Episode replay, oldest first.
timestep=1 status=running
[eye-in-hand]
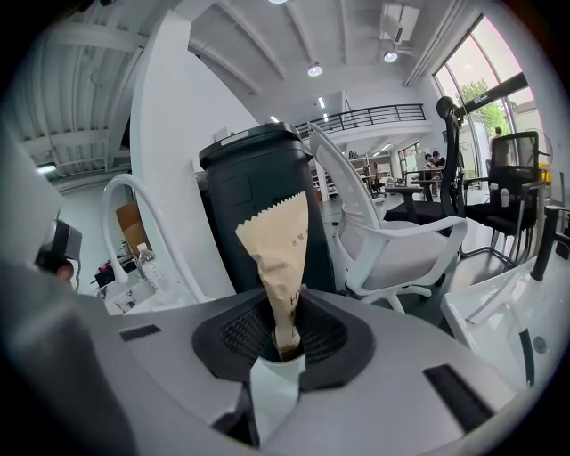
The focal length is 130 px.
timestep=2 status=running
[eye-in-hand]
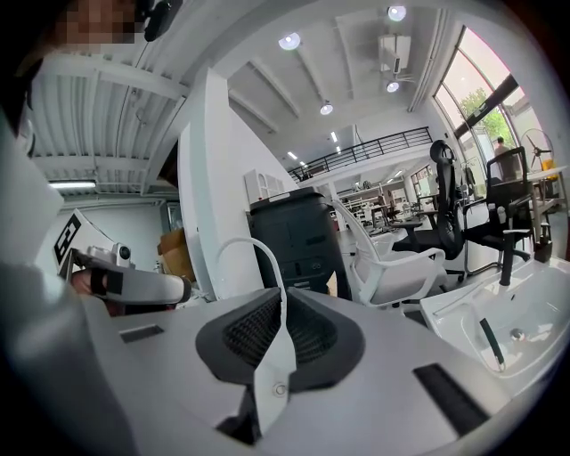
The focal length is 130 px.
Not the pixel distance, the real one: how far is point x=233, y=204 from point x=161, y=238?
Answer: 117.2 centimeters
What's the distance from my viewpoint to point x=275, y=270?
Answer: 36.5 centimeters
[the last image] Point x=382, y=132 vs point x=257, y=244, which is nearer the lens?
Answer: Point x=257, y=244
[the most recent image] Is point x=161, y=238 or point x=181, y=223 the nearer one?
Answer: Point x=161, y=238
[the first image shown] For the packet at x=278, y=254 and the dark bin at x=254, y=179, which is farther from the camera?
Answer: The dark bin
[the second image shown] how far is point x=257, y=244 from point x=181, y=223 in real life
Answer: 222.6 centimeters
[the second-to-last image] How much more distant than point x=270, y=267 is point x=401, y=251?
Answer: 24.3 centimeters
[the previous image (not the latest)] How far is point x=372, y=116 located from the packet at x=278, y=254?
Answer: 569.5 centimeters
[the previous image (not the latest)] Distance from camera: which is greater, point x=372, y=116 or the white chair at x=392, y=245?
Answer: Point x=372, y=116
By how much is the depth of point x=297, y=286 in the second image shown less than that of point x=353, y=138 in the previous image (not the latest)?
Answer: 299.4 centimeters
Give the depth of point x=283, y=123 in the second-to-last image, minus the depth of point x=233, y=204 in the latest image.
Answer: -29.6 centimeters
